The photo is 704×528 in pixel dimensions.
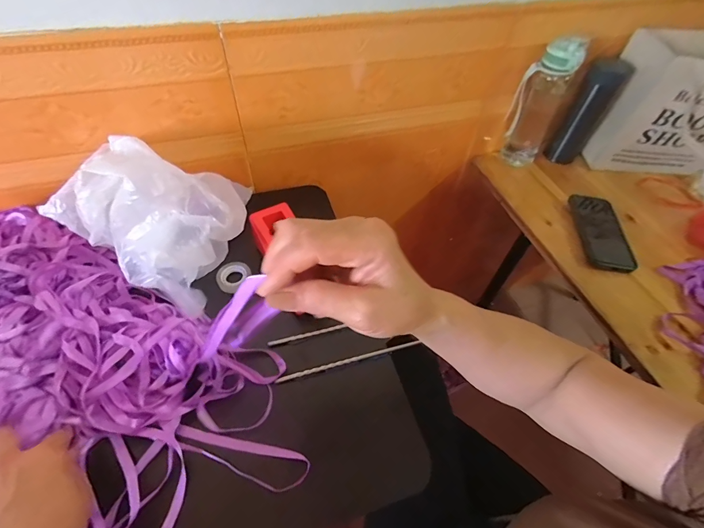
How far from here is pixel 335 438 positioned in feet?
1.618

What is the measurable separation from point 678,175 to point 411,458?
0.785m

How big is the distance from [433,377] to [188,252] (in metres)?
0.310

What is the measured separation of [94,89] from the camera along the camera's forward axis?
0.447 metres

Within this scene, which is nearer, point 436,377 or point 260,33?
point 436,377

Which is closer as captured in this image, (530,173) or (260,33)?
(260,33)

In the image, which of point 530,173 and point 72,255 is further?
point 530,173

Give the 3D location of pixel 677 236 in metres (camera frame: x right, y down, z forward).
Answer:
(0.600, -0.050, 0.641)

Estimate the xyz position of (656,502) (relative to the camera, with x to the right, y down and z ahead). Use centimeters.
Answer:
(21.5, 16.9, 24.6)

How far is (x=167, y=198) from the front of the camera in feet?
1.202

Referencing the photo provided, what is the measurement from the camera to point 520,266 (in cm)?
140.3

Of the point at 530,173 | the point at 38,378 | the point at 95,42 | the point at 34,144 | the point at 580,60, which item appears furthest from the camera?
the point at 530,173

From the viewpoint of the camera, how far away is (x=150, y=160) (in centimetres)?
35.4

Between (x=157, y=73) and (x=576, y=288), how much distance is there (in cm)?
68.5

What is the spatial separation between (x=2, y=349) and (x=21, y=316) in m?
0.055

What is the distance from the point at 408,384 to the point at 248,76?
0.466 meters

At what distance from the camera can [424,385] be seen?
16.04 inches

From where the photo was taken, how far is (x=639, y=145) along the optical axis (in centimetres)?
67.9

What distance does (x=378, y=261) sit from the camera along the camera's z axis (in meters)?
0.211

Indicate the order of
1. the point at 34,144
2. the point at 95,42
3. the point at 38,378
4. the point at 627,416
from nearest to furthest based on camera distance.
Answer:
1. the point at 627,416
2. the point at 38,378
3. the point at 95,42
4. the point at 34,144

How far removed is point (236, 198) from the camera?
19.40 inches

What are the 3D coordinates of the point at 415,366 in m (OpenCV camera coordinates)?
(0.075, 0.120, 0.409)

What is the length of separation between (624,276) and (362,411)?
0.475 m
